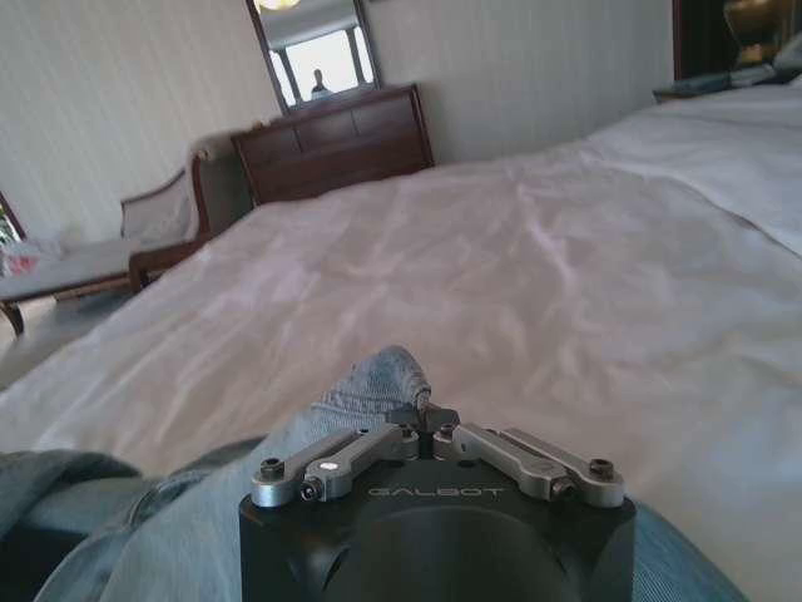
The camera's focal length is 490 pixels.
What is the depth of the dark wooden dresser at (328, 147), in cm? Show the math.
Physical size ≈ 109.9 cm
Opposite edges: (245, 167), (424, 124)
Apparent size = √((424 - 245)² + (167 - 124)²) = 184 px
Distance = focal length · physical size / apparent size = 490 · 109.9 / 184 = 292.7 cm
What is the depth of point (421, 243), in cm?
85.4
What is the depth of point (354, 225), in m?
1.062
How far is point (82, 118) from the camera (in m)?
3.348
